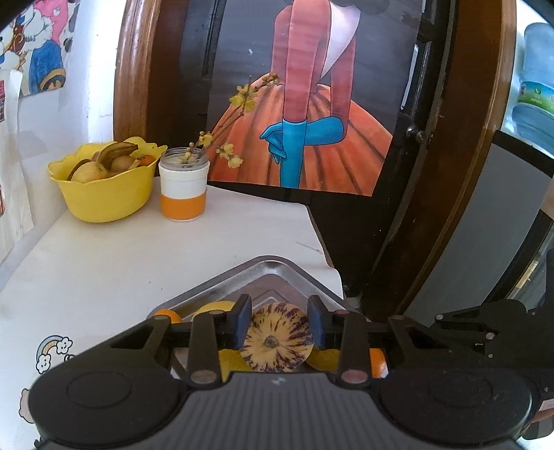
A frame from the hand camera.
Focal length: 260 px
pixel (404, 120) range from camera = 28.9 inches
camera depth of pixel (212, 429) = 1.6 inches
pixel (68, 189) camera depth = 10.8 inches
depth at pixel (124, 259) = 12.1 inches
